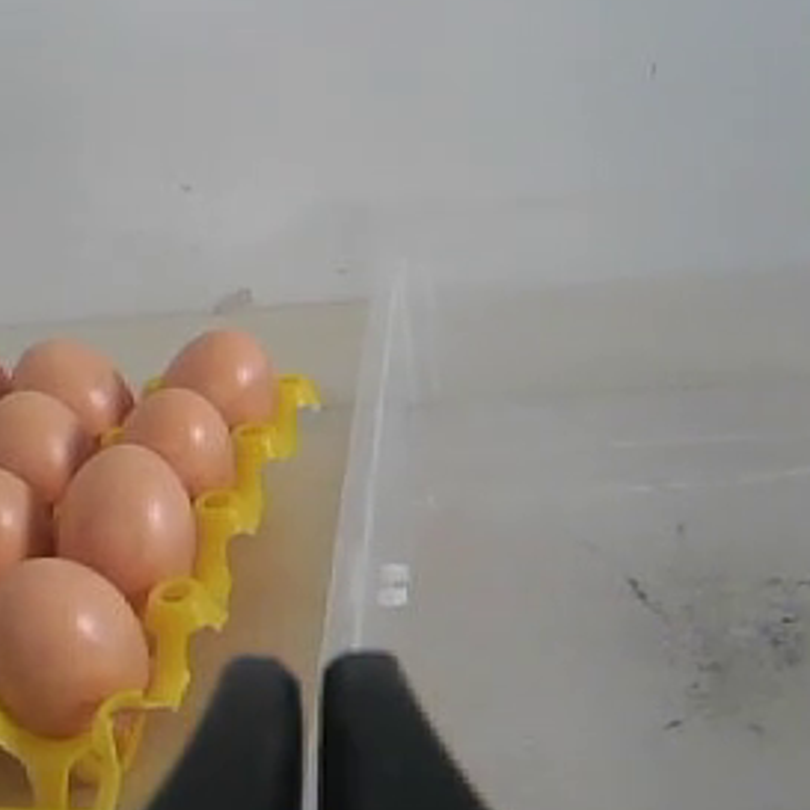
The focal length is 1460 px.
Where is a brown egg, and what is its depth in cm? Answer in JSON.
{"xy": [66, 648], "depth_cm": 39.9}
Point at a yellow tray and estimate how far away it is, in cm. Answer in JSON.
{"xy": [25, 796], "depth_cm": 42.1}
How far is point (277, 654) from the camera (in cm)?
47.4
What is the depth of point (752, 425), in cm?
55.1
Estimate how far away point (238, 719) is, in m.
0.10
